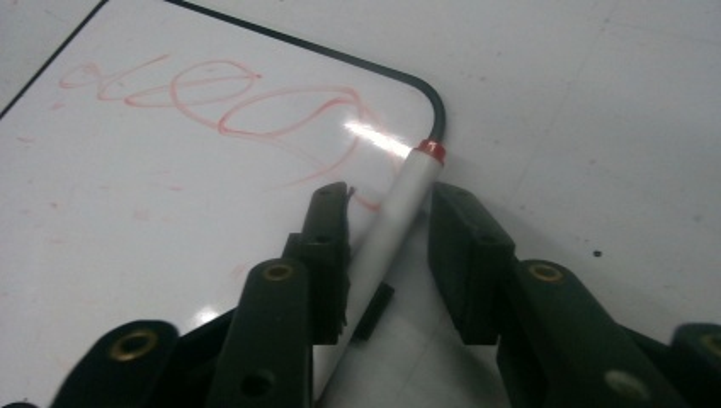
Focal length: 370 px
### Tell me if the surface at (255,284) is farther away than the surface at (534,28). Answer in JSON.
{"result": false}

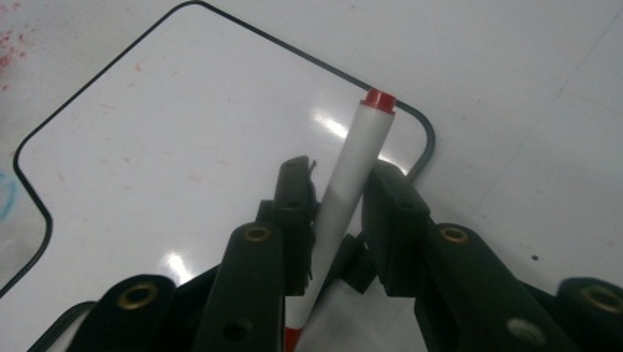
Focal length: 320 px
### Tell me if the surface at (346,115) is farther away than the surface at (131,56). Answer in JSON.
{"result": false}

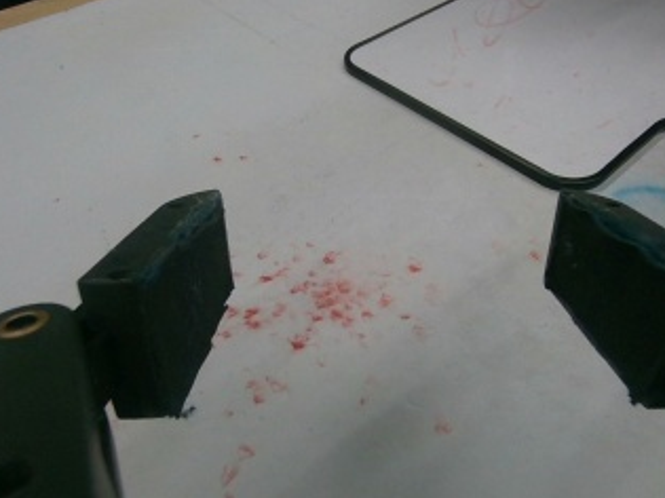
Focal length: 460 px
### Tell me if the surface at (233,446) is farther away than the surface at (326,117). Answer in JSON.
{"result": false}

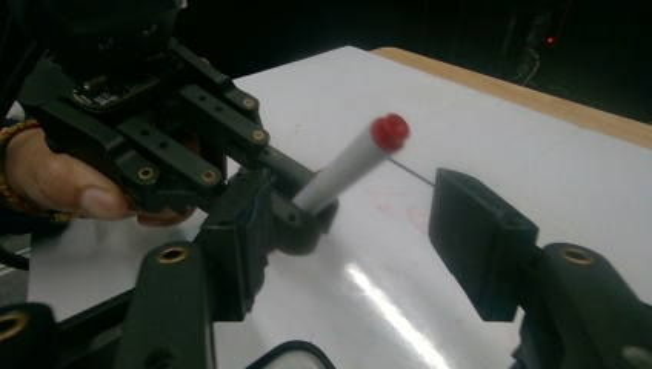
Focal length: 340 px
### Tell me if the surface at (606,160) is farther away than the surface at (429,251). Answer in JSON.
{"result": true}

